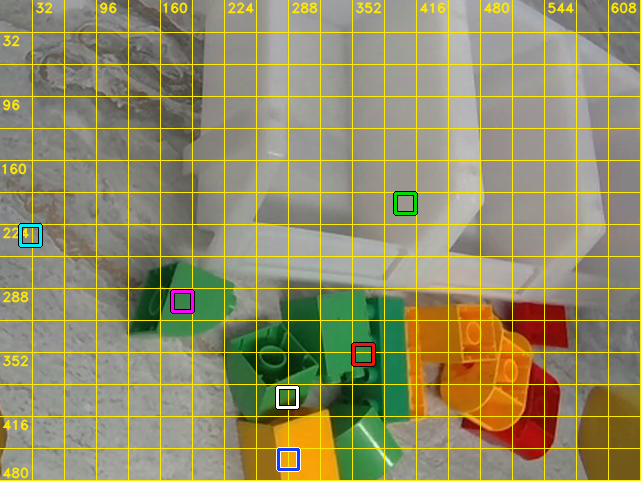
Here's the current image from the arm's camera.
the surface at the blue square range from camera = 26 cm
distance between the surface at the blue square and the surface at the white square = 3 cm
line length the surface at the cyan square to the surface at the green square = 19 cm
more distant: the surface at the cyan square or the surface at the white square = the surface at the white square
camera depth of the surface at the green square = 32 cm
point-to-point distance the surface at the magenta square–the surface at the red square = 10 cm
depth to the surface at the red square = 29 cm
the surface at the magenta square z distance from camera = 24 cm
